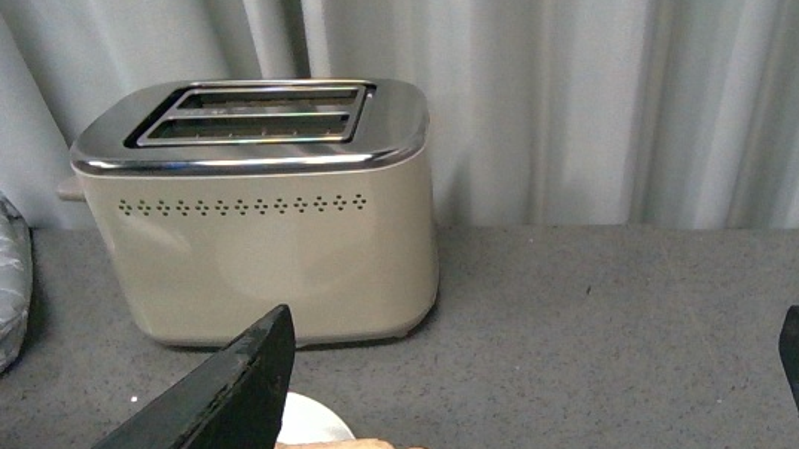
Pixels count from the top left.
Input: In a selfie-style mirrored version of this photo, is the toaster on the left side?
A. yes
B. no
Output: B
Input: Sliding the toaster straight sideways out of the frame, which way is the longer trip, right or left?
A. right
B. left
Output: A
